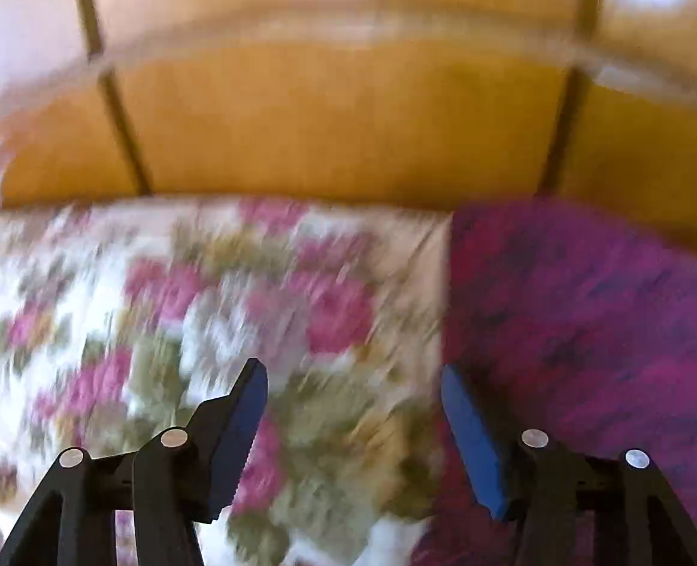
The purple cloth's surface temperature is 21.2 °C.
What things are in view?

Floral fabric, purple cloth, brown panels, gripper fingers

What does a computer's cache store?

Frequently used data

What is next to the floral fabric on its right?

A purple cloth is to the right of the floral fabric.

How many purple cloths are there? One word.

One

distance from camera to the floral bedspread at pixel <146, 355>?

~7.8 in.

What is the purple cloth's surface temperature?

21.2 °C

